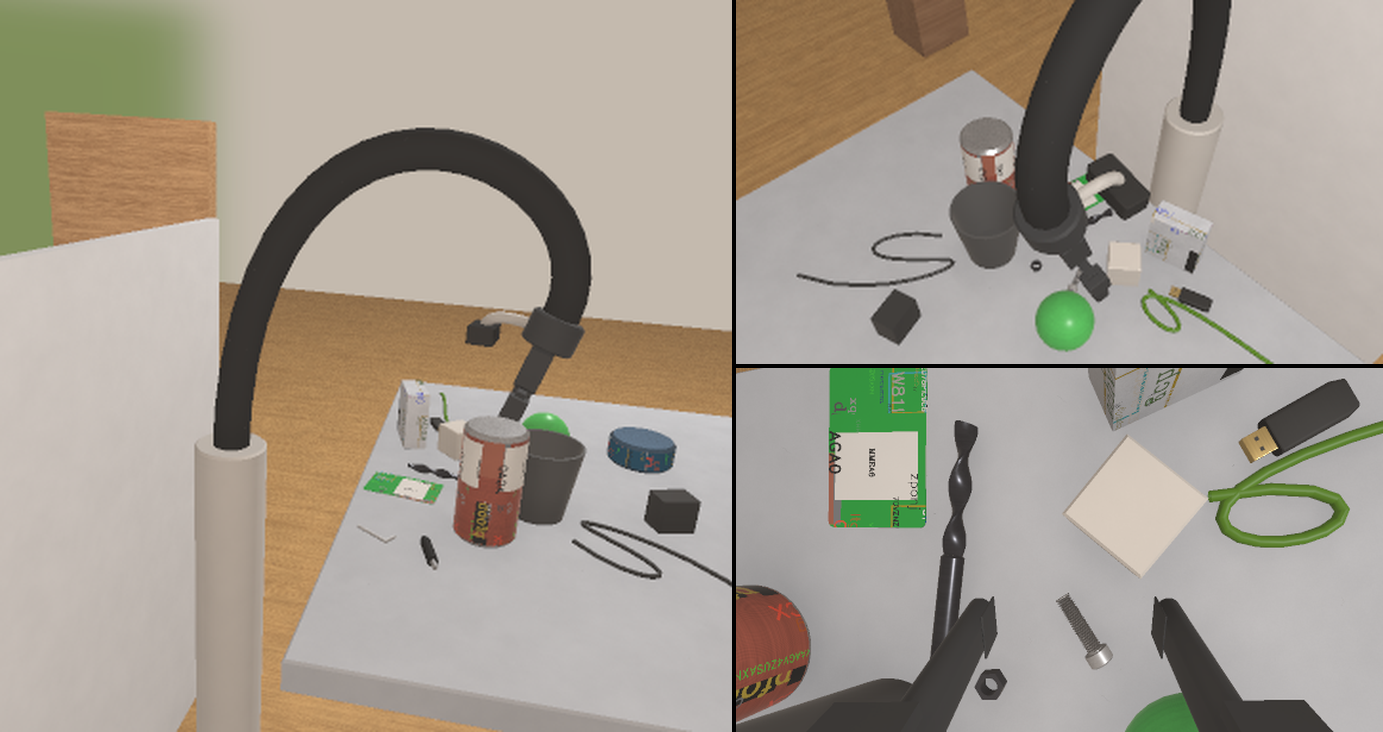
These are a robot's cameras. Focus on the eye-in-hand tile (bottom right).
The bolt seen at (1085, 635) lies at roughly 14.7 centimeters from the camera.
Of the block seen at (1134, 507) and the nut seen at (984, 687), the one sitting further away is the nut.
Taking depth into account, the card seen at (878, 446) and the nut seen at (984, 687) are 13.7 centimeters apart.
